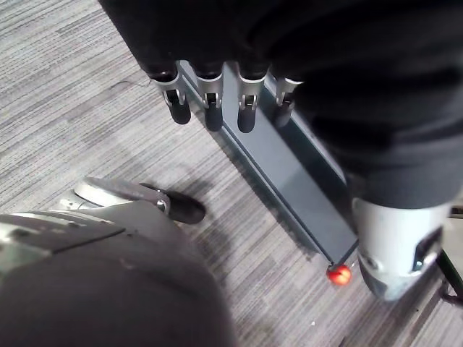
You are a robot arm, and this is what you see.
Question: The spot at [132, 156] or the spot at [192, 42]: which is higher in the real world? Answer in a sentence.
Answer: It's the spot at [192, 42].

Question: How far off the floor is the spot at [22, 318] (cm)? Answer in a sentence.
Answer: Its height is 50.7 cm.

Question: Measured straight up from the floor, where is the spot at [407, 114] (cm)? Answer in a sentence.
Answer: Its height is 56.1 cm.

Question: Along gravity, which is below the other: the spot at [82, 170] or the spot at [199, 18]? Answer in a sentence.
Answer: The spot at [82, 170] is lower.

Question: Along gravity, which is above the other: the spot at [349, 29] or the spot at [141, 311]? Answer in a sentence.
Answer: It's the spot at [349, 29].

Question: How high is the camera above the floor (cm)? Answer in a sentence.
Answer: The camera is at 59.8 cm.

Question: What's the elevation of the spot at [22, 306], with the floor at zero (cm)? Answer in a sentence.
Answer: Its height is 50.2 cm.

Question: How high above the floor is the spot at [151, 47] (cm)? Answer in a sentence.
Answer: Its height is 51.8 cm.

